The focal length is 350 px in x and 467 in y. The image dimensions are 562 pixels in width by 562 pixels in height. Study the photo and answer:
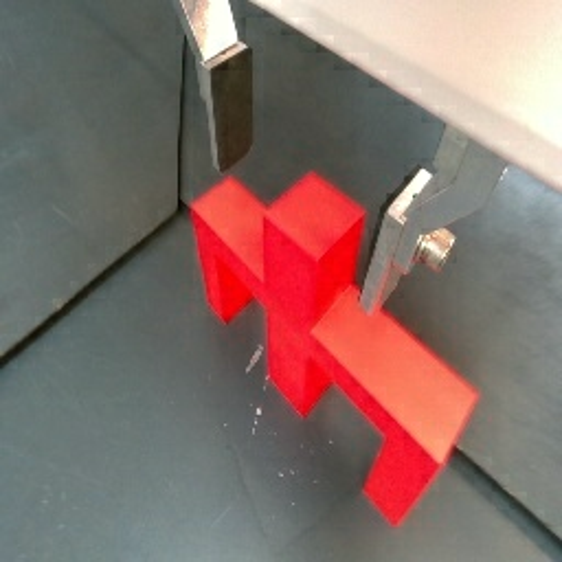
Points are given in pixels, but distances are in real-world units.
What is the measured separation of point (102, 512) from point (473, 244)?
0.225 metres

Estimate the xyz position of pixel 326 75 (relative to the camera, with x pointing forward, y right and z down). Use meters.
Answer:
(0.229, 0.035, -0.105)

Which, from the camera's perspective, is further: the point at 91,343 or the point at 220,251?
the point at 91,343

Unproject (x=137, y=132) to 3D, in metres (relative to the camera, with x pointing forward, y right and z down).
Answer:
(0.272, -0.109, -0.090)

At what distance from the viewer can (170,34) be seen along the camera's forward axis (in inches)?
11.46

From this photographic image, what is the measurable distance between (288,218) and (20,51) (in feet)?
0.723

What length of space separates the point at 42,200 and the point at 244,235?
0.153 m

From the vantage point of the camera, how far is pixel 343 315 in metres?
0.156

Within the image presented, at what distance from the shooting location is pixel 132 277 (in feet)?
0.857

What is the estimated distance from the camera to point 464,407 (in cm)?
13.3

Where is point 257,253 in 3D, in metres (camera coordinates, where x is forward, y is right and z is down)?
(0.178, -0.008, -0.012)

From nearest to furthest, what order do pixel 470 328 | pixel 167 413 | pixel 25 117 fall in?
1. pixel 470 328
2. pixel 167 413
3. pixel 25 117

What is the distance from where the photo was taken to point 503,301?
17.8cm

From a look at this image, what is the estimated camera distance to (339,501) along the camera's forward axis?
0.181 m

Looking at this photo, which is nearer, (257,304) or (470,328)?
(470,328)

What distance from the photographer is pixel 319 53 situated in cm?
23.3

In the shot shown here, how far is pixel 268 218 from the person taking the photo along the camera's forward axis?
141 millimetres

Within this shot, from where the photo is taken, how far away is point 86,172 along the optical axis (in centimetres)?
25.0

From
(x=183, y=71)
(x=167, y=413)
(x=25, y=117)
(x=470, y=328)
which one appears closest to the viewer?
(x=470, y=328)

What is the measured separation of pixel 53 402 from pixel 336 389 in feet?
0.573

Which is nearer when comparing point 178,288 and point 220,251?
point 220,251

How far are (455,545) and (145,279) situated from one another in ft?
0.758

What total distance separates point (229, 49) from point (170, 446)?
0.520 feet
